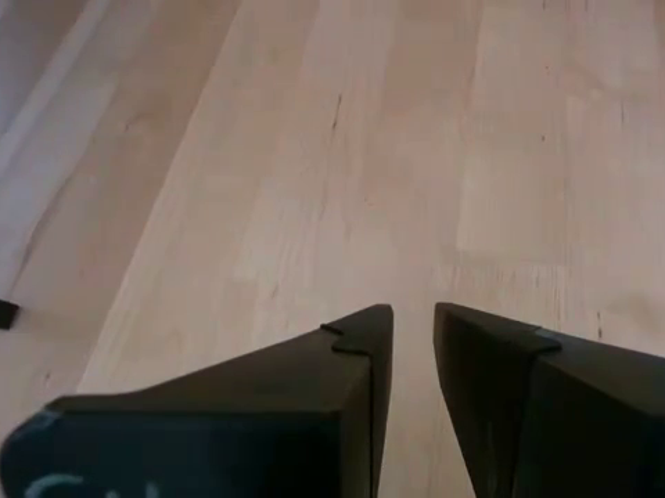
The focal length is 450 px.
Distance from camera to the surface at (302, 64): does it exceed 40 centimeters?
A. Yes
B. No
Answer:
B
